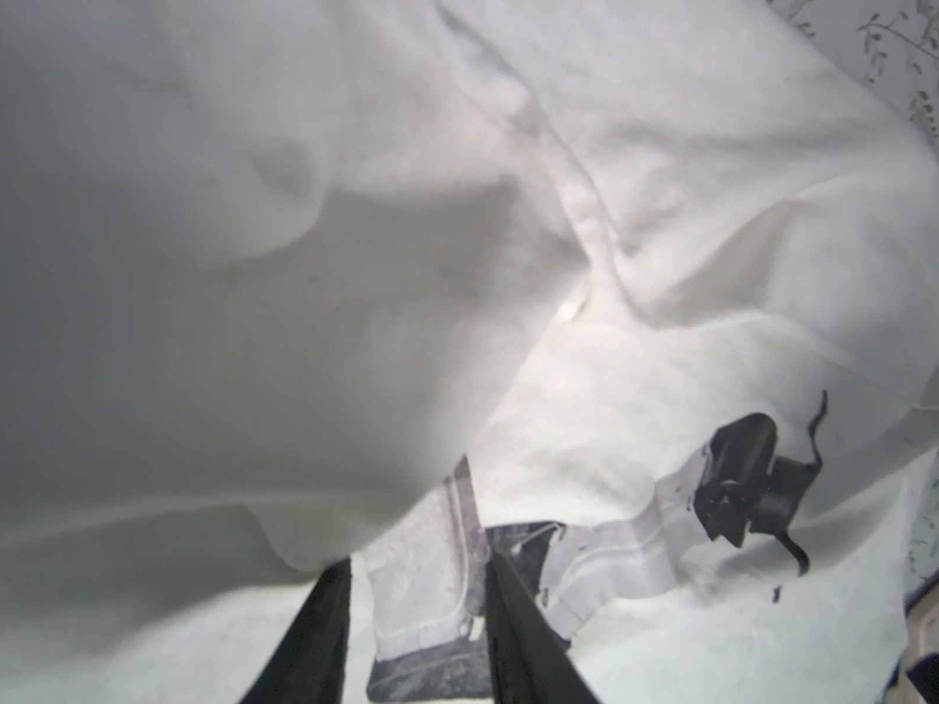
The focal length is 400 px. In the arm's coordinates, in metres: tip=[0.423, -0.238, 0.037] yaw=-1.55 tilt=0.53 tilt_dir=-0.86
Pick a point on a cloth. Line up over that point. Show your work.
Cloth: pixel (257, 255)
Where the gripper would land: (386, 540)
Gap right in the picture: about -0.030 m
Gap up in the picture: about 0.071 m
Picture right, in the arm's axes = (cos(yaw), sin(yaw)) = (cos(-1.55), sin(-1.55)) = (0.021, -1.000)
Picture up, in the arm's axes = (-sin(yaw), cos(yaw)) = (1.000, 0.021)
Move = gap right * picture right + gap up * picture up = -0.030 * (0.021, -1.000) + 0.071 * (1.000, 0.021) = (0.070, 0.031) m
Goal = tip + move = (0.423, -0.238) + (0.070, 0.031) = (0.493, -0.207) m
Distance to move = sqrt(0.070^2 + 0.031^2) = 0.077 m
Lined up before the move (within 0.02 m)? 0.077 >= 0.02, so no
